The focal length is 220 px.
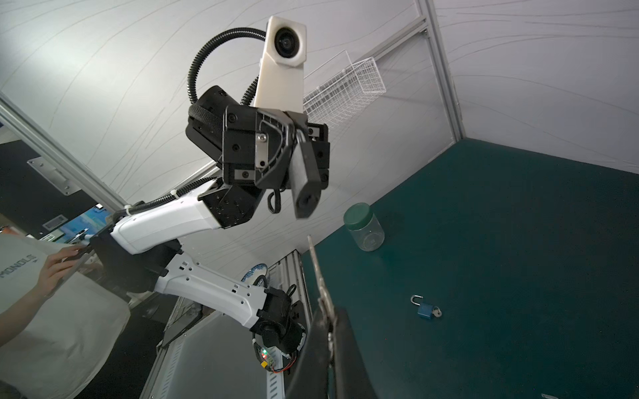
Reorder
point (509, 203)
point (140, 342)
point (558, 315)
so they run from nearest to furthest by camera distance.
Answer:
point (558, 315) → point (509, 203) → point (140, 342)

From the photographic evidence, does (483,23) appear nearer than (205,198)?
No

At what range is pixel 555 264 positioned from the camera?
39.6cm

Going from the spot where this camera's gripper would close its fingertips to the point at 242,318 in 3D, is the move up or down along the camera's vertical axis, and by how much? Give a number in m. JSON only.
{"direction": "down", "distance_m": 0.182}

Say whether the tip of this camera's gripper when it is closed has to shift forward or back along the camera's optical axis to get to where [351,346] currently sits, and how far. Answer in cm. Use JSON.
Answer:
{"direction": "back", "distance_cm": 2.4}

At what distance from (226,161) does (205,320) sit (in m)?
0.819

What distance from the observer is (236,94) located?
0.618 metres

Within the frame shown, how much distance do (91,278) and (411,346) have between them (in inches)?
52.84

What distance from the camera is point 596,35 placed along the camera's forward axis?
390 mm

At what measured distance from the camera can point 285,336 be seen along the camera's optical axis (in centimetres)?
48.8

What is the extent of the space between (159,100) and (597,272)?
961mm

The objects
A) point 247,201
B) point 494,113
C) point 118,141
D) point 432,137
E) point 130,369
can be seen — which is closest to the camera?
point 247,201

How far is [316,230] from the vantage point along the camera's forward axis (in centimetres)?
82.1

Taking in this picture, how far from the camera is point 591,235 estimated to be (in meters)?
0.400

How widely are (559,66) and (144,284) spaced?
883 mm

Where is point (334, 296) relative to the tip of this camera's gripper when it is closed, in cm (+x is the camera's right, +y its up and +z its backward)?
(1.0, -20.5, -49.4)

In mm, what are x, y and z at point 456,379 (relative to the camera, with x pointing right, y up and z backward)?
(194, -275, -351)

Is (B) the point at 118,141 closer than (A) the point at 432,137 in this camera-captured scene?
Yes

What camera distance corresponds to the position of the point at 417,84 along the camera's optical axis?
0.742 metres

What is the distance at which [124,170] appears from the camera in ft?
2.009

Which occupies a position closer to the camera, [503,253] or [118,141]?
[503,253]

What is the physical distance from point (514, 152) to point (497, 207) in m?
0.221

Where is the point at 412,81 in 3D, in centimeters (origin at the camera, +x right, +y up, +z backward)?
(26.4, 33.7, -73.4)

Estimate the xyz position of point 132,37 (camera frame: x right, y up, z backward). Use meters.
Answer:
(-0.469, 0.341, -0.527)

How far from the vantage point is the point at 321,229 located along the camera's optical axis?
2.706 feet

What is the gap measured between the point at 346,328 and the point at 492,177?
696 millimetres

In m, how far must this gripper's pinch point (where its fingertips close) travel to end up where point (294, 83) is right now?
0.193
